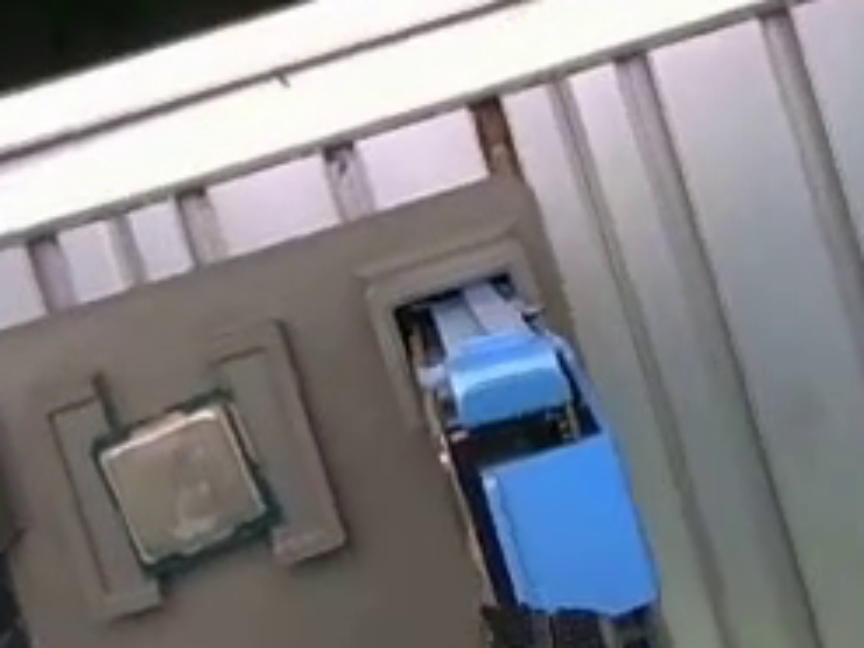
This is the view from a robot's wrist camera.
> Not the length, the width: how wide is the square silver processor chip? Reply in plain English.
3.2cm wide.
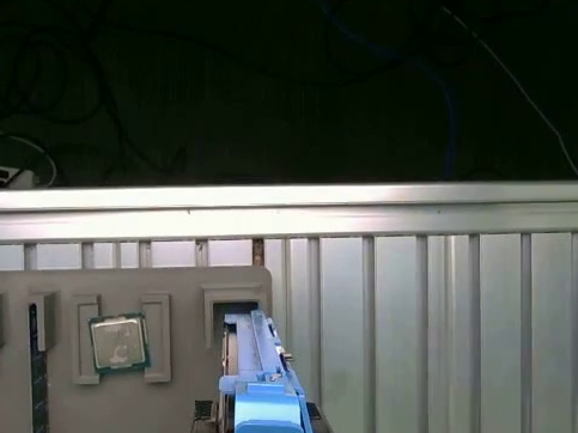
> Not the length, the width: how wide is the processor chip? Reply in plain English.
3.4cm wide.
